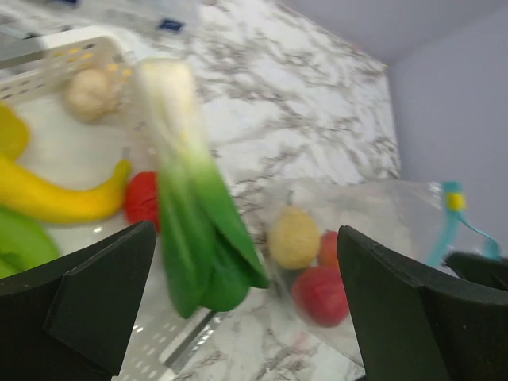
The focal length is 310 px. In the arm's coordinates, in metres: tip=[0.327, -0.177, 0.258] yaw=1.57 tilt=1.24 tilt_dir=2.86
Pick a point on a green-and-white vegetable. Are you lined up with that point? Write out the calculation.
Green-and-white vegetable: pixel (190, 222)
Spot straight below the gripper: (107, 257)
Offset right in the image ≈ 0.033 m
Offset up in the image ≈ 0.024 m
Image right, in the arm's axes = (cos(yaw), sin(yaw)) = (cos(1.57), sin(1.57)) = (0.001, 1.000)
Image up, in the arm's axes = (-sin(yaw), cos(yaw)) = (-1.000, 0.001)
Move = offset right × image right + offset up × image up = 0.033 × (0.001, 1.000) + 0.024 × (-1.000, 0.001) = (-0.024, 0.033) m
Target = tip + move = (0.327, -0.177) + (-0.024, 0.033) = (0.303, -0.144) m
Distance to move = √((-0.024)² + 0.033²) = 0.041 m
Lined up (within 0.02 m)? 0.041 ≥ 0.02, so no
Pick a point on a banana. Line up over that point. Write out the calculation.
Banana: pixel (55, 198)
Spot straight below the gripper: (107, 257)
Offset right in the image ≈ -0.060 m
Offset up in the image ≈ 0.043 m
Image right, in the arm's axes = (cos(yaw), sin(yaw)) = (cos(1.57), sin(1.57)) = (0.001, 1.000)
Image up, in the arm's axes = (-sin(yaw), cos(yaw)) = (-1.000, 0.001)
Move = offset right × image right + offset up × image up = -0.060 × (0.001, 1.000) + 0.043 × (-1.000, 0.001) = (-0.043, -0.060) m
Target = tip + move = (0.327, -0.177) + (-0.043, -0.060) = (0.284, -0.237) m
Distance to move = √((-0.043)² + (-0.060)²) = 0.074 m
Lined up before the move (within 0.02 m)? 0.074 ≥ 0.02, so no
